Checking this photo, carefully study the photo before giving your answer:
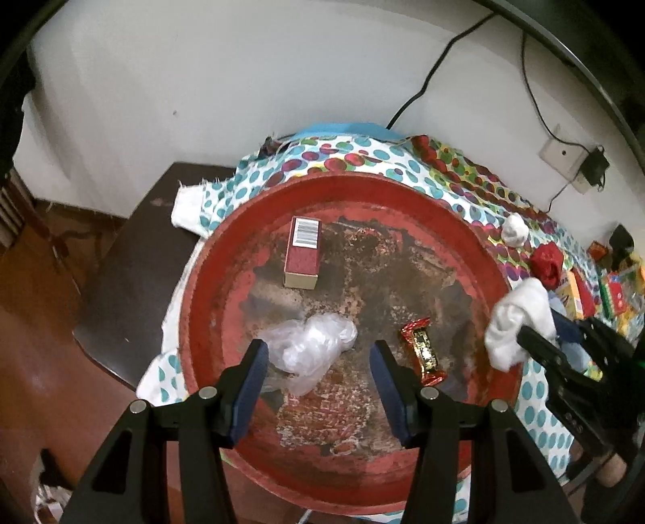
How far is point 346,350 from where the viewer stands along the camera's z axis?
0.209 metres

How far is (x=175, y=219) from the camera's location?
1.382 feet

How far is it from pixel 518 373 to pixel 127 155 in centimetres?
97.5

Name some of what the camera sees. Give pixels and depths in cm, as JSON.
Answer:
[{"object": "plastic bag", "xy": [312, 348], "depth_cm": 16.6}]

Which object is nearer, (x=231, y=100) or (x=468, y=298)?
(x=468, y=298)

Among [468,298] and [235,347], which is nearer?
[235,347]

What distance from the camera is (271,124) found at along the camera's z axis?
1.317 ft

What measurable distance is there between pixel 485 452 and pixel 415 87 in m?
0.433

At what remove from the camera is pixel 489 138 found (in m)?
0.302

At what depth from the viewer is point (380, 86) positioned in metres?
0.294

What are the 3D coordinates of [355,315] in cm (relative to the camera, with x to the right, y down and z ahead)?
(3.4, 3.4, 22.4)

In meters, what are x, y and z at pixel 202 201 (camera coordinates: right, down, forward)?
(-0.234, -0.156, 0.447)

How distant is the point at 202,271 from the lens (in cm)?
18.9

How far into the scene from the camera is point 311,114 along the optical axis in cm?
37.0

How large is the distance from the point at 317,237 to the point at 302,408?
149mm

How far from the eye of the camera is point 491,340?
0.158 metres

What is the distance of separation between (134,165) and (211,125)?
1.201 feet

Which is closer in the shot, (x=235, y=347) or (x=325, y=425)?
(x=325, y=425)
